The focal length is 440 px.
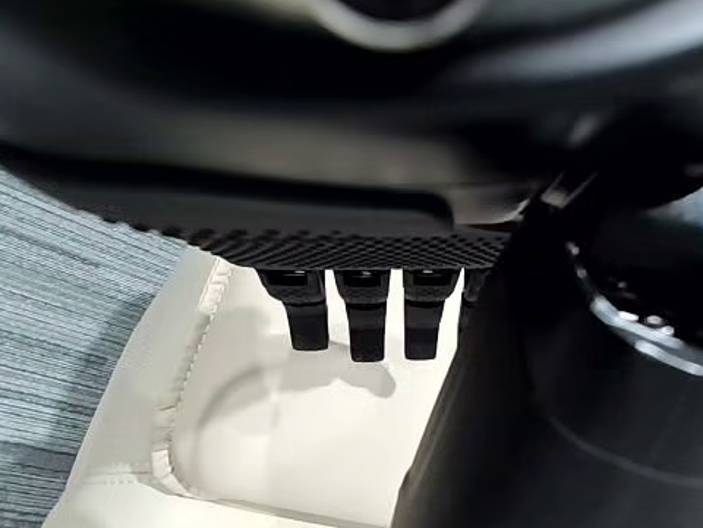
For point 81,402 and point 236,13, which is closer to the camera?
point 236,13

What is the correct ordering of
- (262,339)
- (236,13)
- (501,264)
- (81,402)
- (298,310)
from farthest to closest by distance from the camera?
(81,402) > (262,339) > (298,310) > (501,264) > (236,13)

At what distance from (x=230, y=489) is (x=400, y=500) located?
171 mm

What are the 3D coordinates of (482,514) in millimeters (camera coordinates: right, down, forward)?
(20, 38, 61)

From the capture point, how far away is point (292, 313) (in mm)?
156

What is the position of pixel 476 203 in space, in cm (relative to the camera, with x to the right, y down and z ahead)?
(1.8, -0.9, 6.4)

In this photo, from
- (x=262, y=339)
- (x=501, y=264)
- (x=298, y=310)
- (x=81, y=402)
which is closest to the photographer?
(x=501, y=264)

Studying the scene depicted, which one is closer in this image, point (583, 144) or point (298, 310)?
point (583, 144)

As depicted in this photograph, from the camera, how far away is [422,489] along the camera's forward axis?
0.075 meters

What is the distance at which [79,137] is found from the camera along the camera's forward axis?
0.186ft

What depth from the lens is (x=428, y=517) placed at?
0.233 feet

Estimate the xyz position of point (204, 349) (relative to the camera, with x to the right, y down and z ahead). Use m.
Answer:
(-0.080, 0.048, 0.251)

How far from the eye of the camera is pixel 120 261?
26.51 inches

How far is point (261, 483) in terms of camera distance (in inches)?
8.67

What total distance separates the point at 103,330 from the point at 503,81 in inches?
27.10

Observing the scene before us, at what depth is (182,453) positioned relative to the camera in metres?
0.231

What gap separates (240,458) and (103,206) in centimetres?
18.7

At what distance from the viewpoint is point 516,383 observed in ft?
0.187

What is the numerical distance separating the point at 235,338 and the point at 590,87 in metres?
0.223

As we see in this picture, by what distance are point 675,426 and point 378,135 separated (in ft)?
0.159

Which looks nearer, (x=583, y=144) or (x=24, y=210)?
(x=583, y=144)

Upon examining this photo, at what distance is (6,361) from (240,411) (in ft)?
1.629

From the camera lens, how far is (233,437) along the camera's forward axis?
22.3cm
